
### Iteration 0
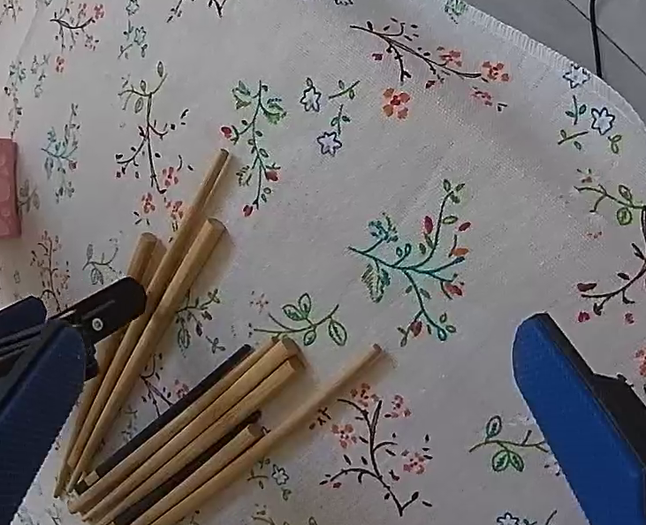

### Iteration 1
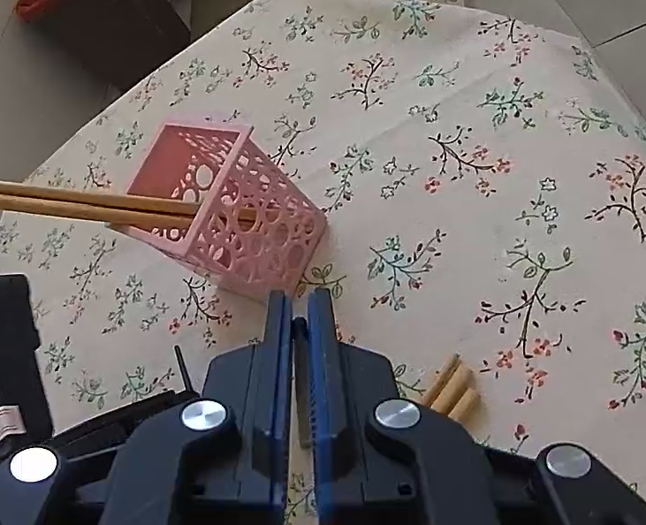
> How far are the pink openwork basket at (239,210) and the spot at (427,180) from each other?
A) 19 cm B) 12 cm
B
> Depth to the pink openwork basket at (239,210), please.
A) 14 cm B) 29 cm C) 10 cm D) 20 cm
B
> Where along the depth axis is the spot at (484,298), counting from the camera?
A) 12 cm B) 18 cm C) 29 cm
C
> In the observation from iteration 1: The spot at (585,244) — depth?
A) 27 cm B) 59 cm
A
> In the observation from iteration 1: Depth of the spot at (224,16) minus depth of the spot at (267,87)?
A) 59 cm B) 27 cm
A
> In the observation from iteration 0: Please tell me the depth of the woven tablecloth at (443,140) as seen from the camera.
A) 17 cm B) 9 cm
A
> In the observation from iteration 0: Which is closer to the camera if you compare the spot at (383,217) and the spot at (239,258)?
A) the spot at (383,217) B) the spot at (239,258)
A
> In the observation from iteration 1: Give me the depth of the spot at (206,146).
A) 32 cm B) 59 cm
A
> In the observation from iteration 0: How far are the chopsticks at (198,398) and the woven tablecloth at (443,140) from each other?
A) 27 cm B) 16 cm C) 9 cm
B
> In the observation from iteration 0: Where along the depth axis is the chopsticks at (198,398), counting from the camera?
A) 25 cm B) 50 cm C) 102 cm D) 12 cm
A
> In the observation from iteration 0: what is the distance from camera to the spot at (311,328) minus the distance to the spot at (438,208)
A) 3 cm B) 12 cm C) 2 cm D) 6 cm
A
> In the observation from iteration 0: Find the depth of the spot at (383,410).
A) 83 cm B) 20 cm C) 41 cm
B
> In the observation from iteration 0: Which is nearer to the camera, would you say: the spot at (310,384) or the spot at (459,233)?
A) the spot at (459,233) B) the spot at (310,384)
A
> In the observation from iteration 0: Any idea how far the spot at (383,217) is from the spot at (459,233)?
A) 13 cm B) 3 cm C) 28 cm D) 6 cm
B
